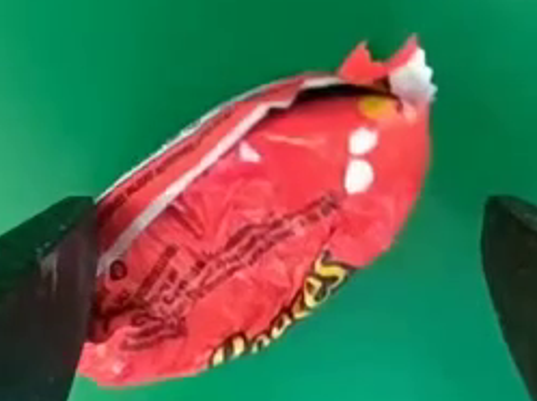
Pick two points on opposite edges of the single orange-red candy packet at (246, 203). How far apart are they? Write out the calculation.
True span ~ 3.3 cm
Edges: (188, 128), (321, 301)
Span in the image = sqrt((321 - 188)**2 + (301 - 128)**2) = 218 px
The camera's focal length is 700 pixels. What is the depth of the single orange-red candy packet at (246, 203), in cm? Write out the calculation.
Depth = focal length * true span / span in the image = 700 * 3.3 / 218 = 10.6 cm
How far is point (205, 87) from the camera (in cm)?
11.3
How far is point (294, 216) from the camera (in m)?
0.102
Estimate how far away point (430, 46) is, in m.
0.108
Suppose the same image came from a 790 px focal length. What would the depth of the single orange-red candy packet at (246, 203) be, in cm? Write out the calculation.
Depth = focal length * true span / span in the image = 790 * 3.3 / 218 = 12.0 cm
